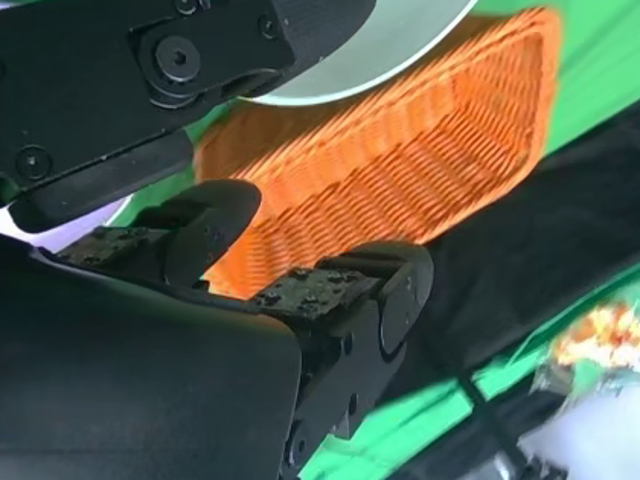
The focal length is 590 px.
From where the picture was taken, point (543, 320) is about 91.4cm away.
How much farther point (502, 386) is than point (496, 23) from the camera: 65.7cm.
Of point (474, 26) and point (614, 354), the one with the larger depth is point (614, 354).
The camera depth at point (543, 23) is 37.6cm.
The estimated depth of point (401, 168) from the camera is 52.6cm.
The estimated distance from point (543, 320) to point (543, 23) is 62.9cm.
The direct distance between point (401, 168) and point (474, 26) works out to 16.9cm.
